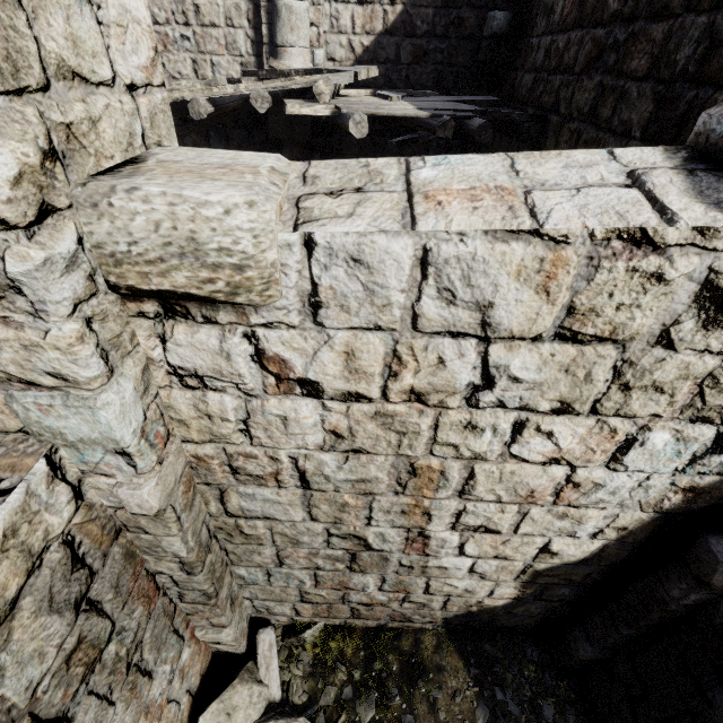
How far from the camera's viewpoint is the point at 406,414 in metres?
2.04

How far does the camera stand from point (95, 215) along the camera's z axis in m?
1.32

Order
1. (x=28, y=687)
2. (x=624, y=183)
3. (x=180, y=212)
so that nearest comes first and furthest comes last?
(x=180, y=212) < (x=624, y=183) < (x=28, y=687)

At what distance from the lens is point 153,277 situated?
1.47 meters

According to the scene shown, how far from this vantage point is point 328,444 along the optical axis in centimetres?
225

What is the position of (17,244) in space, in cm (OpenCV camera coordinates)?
(-108, -37, 113)

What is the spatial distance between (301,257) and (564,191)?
1.12 m

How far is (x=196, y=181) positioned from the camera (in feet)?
4.55

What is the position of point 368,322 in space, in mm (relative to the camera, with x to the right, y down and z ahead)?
(34, -180, 1665)

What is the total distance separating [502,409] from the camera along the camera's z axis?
78.5 inches

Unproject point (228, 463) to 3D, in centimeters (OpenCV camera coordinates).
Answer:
(-89, 68, 242)

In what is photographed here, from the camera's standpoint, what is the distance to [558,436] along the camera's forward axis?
2.12 meters

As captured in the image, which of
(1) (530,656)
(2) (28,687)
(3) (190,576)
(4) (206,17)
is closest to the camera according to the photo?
(2) (28,687)

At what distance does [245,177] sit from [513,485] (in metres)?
2.40

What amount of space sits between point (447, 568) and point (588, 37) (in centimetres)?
664

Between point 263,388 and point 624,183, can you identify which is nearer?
point 624,183

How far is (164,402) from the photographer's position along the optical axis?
206 centimetres

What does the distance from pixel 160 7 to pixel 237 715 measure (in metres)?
12.4

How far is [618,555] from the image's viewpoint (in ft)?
10.1

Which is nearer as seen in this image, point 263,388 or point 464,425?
point 263,388

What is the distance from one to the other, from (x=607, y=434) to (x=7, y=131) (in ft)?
9.45

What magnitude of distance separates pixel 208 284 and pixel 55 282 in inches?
19.4

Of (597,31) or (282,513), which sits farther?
(597,31)
